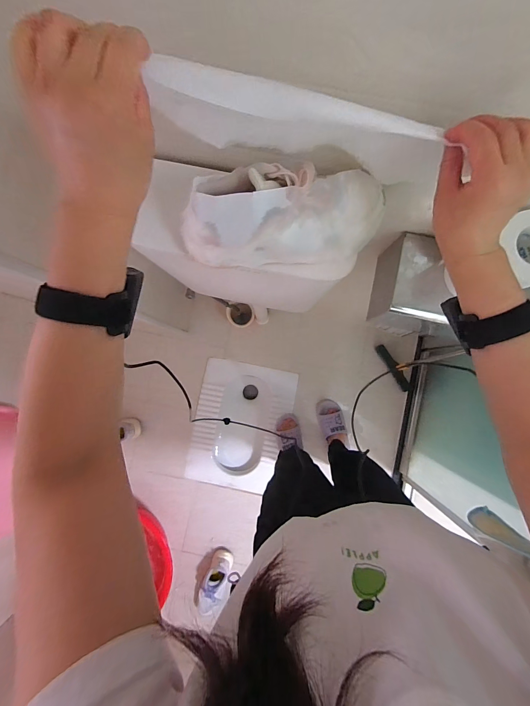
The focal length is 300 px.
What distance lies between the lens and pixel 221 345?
1345 mm

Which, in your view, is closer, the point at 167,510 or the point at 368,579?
the point at 368,579

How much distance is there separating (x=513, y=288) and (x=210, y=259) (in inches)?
12.76

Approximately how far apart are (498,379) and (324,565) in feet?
0.762

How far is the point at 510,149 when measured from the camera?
230 mm

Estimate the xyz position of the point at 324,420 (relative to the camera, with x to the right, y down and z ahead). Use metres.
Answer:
(0.258, 0.295, 1.286)

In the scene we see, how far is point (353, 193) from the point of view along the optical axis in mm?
346

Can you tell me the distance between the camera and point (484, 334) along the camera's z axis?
11.32 inches

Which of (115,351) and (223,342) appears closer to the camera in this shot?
(115,351)

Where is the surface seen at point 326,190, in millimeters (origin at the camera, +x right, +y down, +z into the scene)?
(70, -185, 338)

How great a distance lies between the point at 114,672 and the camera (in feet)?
0.533

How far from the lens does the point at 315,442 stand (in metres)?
1.279

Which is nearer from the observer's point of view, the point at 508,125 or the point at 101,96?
the point at 101,96

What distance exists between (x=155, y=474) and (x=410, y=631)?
1.341 meters

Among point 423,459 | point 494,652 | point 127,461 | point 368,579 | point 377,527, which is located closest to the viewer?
point 494,652

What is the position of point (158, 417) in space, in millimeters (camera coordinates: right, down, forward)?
(-489, 298, 1367)

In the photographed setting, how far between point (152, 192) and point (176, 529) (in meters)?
1.373

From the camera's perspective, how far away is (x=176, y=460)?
136.9 cm

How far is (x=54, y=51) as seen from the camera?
0.578ft

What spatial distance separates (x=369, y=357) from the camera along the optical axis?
1.301 metres

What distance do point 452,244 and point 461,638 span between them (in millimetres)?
294

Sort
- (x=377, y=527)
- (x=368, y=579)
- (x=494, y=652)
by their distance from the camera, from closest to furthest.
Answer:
(x=494, y=652)
(x=368, y=579)
(x=377, y=527)

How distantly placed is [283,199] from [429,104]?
0.478 feet
